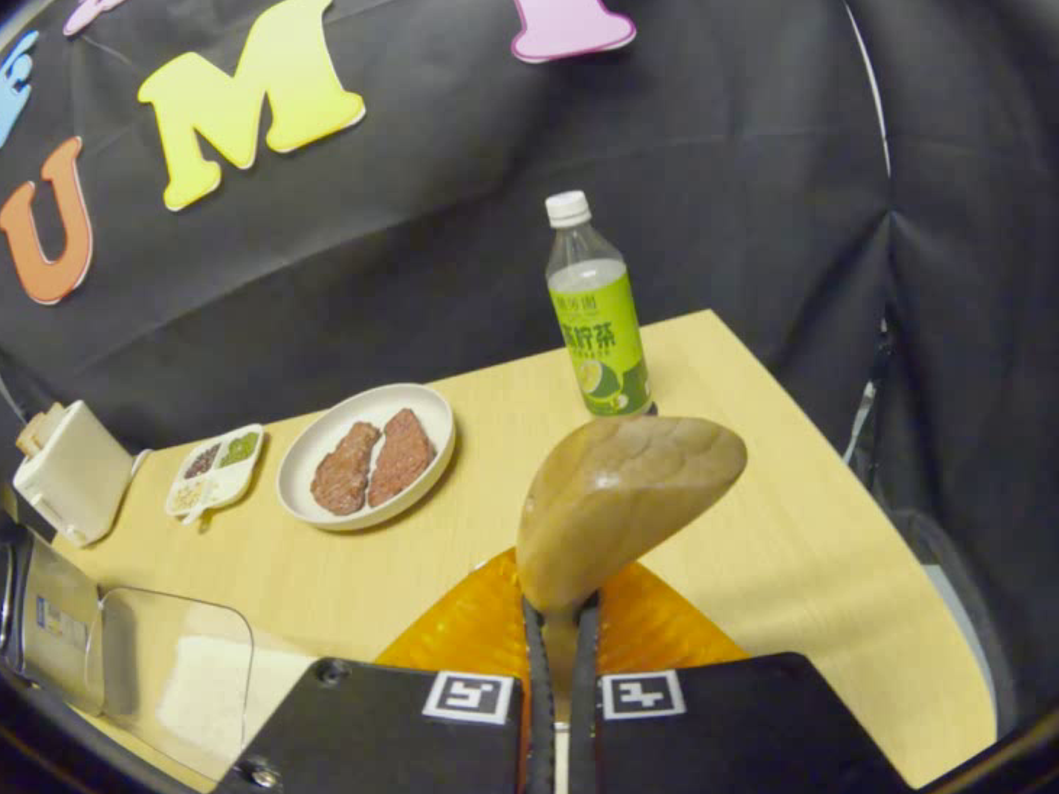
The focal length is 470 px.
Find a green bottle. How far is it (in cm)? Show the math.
Pixel: (590, 291)
Endpoints: (556, 311), (631, 296)
Apparent size = √((631 − 556)² + (311 − 296)²) = 76 px
Actual size ≈ 5.6 cm
Distance = focal length × actual size / apparent size = 470 × 5.6 / 76 = 34.6 cm
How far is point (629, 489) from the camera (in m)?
0.079
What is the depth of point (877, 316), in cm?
69.7
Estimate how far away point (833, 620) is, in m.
0.188
